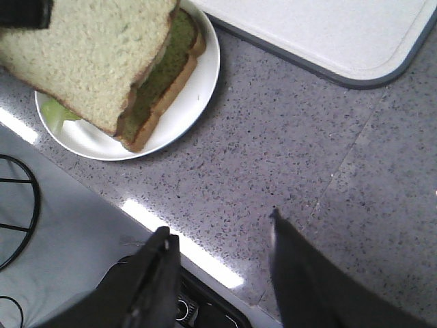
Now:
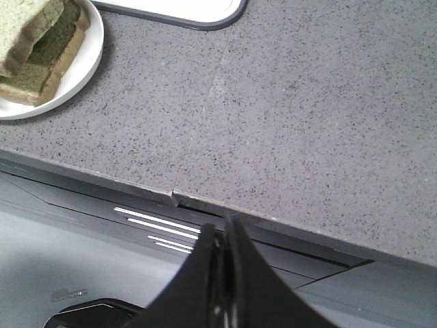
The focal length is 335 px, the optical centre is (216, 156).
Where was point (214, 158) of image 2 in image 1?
hidden
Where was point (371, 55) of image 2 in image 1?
out of view
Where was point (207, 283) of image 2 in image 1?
on the gripper
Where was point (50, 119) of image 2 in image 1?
[140, 165]
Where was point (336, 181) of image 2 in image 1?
out of view
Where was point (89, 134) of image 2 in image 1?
[178, 196]
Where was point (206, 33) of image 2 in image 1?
[346, 91]
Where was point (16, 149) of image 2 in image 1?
[101, 192]
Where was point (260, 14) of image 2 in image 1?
[431, 77]
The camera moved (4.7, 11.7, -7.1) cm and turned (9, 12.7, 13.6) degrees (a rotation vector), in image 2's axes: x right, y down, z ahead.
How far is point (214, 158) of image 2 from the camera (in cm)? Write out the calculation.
In image 1: hidden, so can't triangulate
Depth ≈ 32.5 cm
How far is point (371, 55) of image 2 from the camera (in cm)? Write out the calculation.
In image 1: out of view, so can't triangulate
Depth ≈ 36.7 cm
